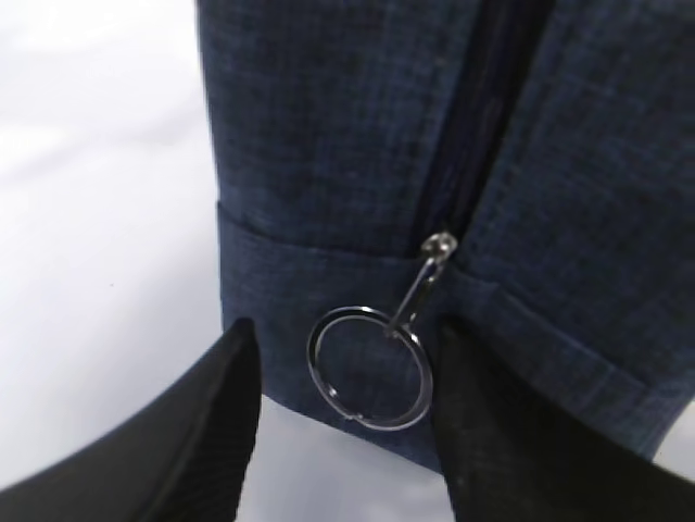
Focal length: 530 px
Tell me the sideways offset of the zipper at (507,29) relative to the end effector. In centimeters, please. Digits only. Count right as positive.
+2.3
